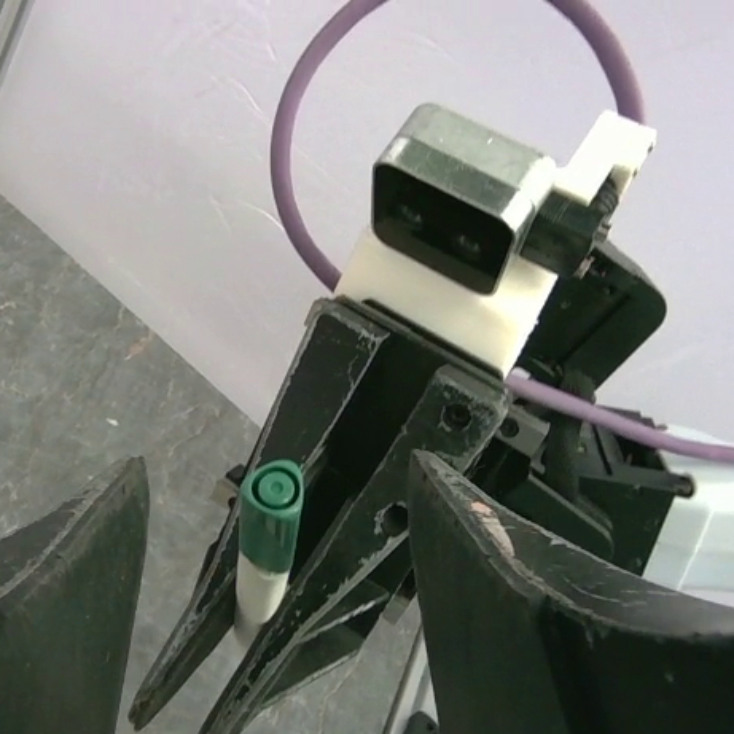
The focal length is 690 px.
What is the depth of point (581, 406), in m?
0.26
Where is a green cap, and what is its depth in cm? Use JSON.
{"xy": [273, 484], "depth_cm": 13.2}
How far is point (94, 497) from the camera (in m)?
0.12
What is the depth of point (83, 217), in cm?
76.1
